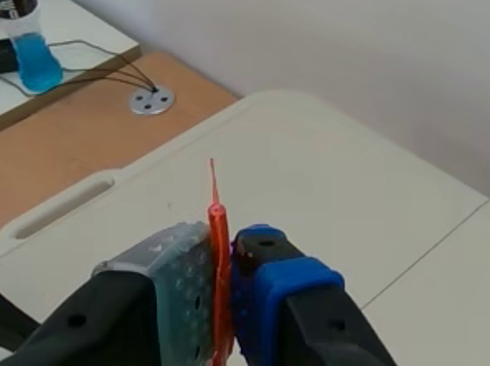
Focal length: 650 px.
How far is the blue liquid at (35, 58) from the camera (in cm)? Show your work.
Actual span ≈ 9.4 cm
Edges: (27, 33), (46, 89)
Span in pixels = √((46 − 27)² + (89 − 33)²) = 59 px
Distance = focal length × actual span / span in pixels = 650 × 9.4 / 59 = 103.6 cm
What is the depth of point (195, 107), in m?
1.044
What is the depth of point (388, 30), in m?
0.740
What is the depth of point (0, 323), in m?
0.307
